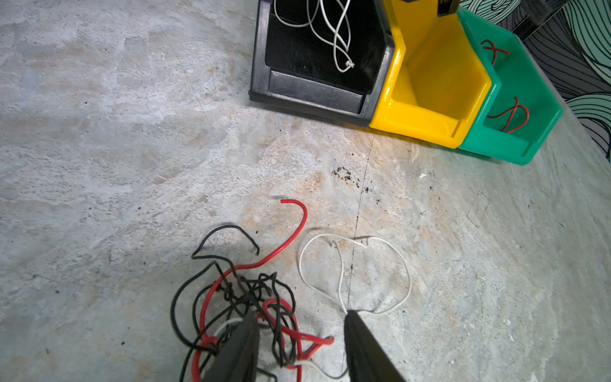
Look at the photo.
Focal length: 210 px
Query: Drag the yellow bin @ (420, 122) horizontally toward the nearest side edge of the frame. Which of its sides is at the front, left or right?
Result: right
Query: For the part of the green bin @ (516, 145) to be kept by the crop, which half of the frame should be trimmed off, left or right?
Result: left
